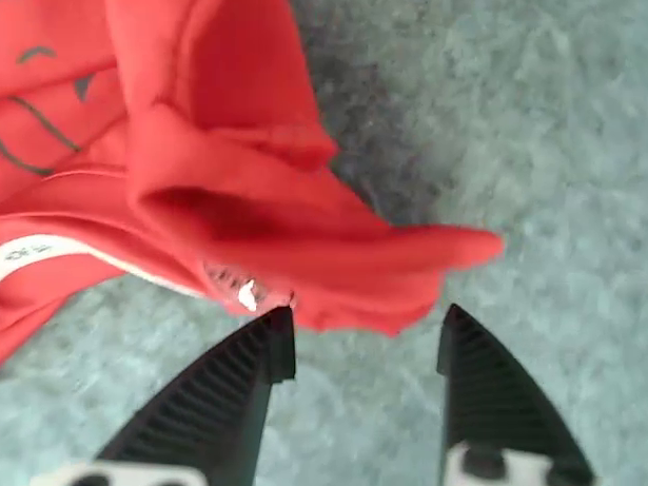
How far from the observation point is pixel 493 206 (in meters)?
0.174

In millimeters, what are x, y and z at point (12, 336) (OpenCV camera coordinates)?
(-124, 37, 188)

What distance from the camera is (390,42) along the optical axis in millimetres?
165

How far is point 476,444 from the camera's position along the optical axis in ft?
0.264

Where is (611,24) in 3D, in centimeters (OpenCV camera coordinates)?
(9.7, -7.3, 16.0)

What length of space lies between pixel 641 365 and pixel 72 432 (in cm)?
22.9

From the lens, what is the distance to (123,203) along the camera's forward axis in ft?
0.569

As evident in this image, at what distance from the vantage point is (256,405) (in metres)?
0.101

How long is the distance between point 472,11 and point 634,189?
0.085 m

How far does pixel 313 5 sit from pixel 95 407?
17.8 cm

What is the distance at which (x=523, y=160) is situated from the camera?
17.0 centimetres

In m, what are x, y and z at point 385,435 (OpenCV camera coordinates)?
(0.025, 0.077, 0.192)

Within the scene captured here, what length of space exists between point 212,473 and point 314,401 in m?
0.116

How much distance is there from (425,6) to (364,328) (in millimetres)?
117

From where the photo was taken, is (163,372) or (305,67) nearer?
(305,67)

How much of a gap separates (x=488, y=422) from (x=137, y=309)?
14.5 centimetres

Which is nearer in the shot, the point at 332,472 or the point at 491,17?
the point at 491,17

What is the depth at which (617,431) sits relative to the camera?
0.613ft

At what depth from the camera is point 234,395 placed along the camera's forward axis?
97 mm

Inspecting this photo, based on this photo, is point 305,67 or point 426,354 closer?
point 305,67

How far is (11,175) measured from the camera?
176 millimetres
